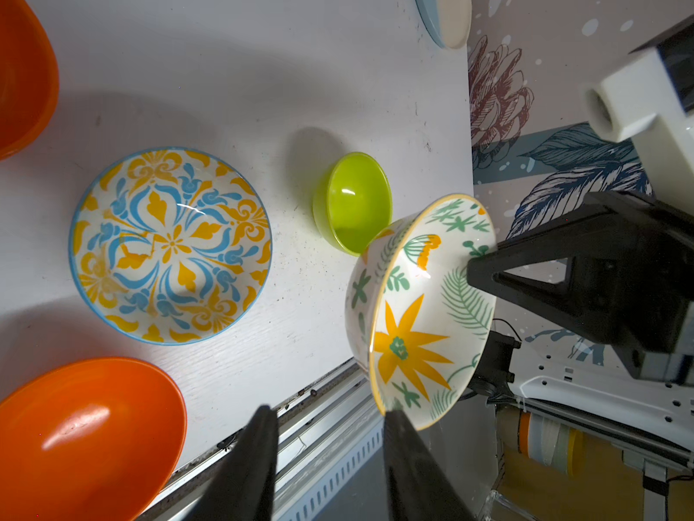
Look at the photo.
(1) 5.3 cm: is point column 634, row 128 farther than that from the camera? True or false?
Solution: true
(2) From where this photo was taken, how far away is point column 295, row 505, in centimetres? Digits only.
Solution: 35.8
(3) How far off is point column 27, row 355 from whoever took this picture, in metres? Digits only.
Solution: 0.191
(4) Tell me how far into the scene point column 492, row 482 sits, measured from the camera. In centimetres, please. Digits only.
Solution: 82.6
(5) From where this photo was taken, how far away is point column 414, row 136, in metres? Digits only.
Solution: 0.505
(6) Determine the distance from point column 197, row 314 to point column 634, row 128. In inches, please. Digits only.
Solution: 10.4
